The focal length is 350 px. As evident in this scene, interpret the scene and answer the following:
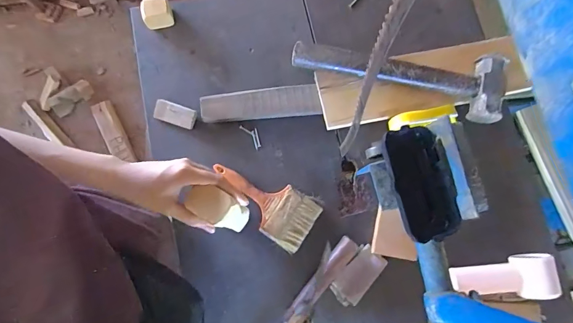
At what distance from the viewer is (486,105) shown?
57.3cm

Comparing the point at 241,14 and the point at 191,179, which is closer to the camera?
the point at 191,179

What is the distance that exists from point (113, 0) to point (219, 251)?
1.271 meters

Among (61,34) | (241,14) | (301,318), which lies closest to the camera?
(301,318)

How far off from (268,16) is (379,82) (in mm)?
241

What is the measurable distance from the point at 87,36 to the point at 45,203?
1408 mm

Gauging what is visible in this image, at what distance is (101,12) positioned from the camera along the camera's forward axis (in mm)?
1420

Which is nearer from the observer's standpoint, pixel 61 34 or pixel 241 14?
pixel 241 14

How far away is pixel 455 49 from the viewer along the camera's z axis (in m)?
0.634

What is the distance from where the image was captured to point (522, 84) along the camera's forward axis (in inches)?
24.50

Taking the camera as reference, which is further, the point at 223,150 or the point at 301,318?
the point at 223,150

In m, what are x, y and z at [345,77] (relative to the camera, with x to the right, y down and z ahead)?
(0.101, -0.144, 0.600)

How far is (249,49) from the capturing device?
64.6cm

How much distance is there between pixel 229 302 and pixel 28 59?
142.0 cm

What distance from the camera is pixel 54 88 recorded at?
129.4 centimetres

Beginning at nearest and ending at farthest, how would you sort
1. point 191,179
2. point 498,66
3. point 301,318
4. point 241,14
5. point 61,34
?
point 301,318
point 191,179
point 498,66
point 241,14
point 61,34

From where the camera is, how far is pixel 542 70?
11.9 centimetres

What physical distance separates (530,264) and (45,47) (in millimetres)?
1749

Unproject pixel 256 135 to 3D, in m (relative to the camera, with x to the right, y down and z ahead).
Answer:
(-0.053, -0.045, 0.617)

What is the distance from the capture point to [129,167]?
0.419 m

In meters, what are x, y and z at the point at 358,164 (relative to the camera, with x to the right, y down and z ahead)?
(0.126, 0.005, 0.617)

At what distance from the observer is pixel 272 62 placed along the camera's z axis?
643mm

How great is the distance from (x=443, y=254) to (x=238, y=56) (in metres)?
0.478
